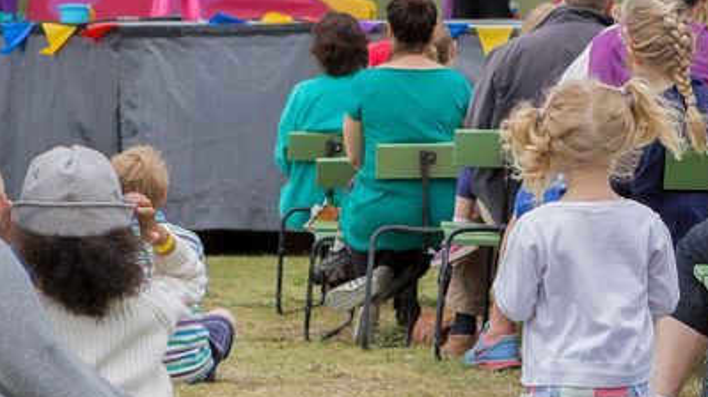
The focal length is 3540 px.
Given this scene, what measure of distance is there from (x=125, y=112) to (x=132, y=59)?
0.31 metres

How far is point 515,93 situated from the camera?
12748 millimetres

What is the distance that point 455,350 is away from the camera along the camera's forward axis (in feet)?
43.9

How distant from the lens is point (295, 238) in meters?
20.8

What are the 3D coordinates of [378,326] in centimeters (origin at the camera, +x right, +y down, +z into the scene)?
(11, 55, 1508)

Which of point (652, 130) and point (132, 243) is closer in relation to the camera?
point (132, 243)

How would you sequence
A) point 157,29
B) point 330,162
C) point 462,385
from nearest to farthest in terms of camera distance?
point 462,385 < point 330,162 < point 157,29

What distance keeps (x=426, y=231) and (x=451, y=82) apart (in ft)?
2.80

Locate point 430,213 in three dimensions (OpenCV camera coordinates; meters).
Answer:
(0.30, 0.06, 14.11)

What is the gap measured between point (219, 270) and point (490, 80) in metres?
5.96

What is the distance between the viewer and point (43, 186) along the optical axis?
7.03 m

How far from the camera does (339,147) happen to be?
15.6m

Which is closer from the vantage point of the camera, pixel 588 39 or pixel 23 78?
pixel 588 39

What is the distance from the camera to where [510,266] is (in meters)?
8.36

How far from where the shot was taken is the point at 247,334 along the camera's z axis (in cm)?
1443

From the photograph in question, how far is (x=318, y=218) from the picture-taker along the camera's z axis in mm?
15385

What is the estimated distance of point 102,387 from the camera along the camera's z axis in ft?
19.1

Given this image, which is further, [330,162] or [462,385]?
[330,162]

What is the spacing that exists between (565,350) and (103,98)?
11.8 metres

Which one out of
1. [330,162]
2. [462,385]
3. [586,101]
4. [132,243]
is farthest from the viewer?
[330,162]

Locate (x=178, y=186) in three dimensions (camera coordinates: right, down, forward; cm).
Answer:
(-99, -6, 1994)

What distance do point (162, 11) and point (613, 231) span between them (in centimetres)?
1354

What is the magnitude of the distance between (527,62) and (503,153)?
683mm
